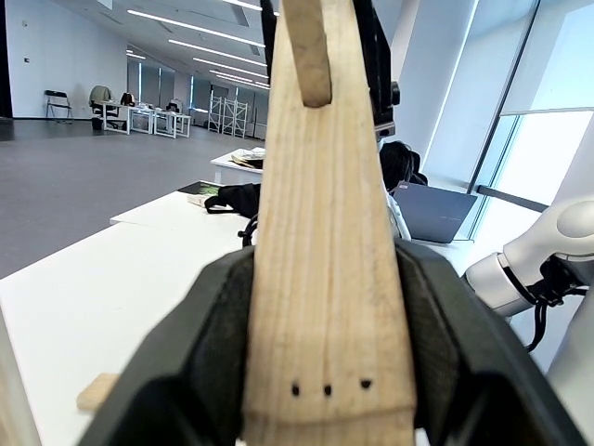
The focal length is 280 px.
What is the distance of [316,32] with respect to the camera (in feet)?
0.283

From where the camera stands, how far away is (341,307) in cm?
7.1

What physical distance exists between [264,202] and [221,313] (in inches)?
1.58

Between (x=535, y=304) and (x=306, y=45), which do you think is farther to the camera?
(x=535, y=304)

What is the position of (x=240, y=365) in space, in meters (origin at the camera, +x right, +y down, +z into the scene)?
(-0.017, 0.031, 0.069)

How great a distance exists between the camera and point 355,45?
0.114 meters

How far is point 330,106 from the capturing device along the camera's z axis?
4.05 inches

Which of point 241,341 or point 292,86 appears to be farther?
point 292,86

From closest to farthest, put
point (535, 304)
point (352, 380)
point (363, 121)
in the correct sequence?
point (352, 380)
point (363, 121)
point (535, 304)

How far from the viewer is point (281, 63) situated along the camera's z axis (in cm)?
11.4

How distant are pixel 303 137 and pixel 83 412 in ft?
1.266

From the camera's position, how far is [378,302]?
0.071 m

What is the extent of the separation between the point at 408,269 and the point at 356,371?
0.028 m

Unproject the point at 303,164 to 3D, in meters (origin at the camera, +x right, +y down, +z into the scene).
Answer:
(-0.002, -0.024, 0.094)

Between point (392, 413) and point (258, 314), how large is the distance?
0.127 ft

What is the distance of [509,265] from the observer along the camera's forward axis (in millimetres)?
323

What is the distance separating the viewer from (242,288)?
0.074 metres

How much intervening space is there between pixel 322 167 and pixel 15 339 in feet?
1.583

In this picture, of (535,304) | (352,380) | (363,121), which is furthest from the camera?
(535,304)

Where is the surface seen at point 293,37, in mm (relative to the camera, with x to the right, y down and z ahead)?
(-5, -61, 87)

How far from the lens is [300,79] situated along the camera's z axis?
0.318ft

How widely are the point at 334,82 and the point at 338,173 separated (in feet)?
0.134
